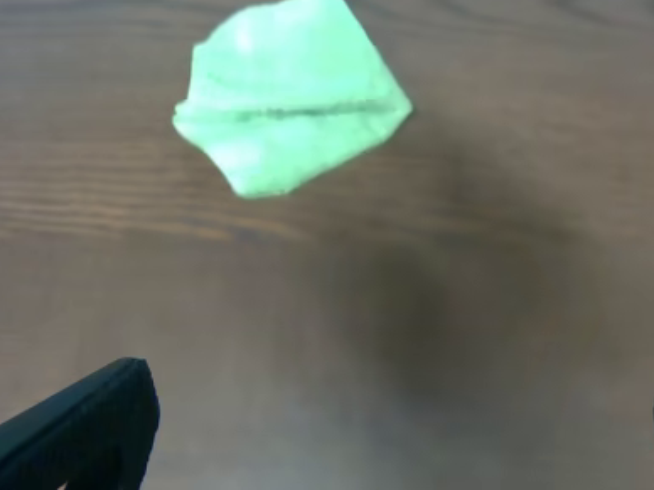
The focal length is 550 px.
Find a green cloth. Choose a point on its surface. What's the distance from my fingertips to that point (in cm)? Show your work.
Where the fingertips would meet: pixel (392, 381), depth ≈ 9.5 cm
Green cloth: pixel (297, 101), depth ≈ 40.3 cm
Forward = object depth - fingertip depth = 40.3 - 9.5 = 30.8 cm
Right of the fingertips ≈ -7.3 cm
Down from the fingertips ≈ -9.7 cm
Straight-line distance = √(forward² + right² + down²) = √(30.8² + (-7.3)² + (-9.7)²) = 33.1 cm
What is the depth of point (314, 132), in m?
0.405
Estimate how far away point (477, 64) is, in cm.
47.1
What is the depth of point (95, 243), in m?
0.377
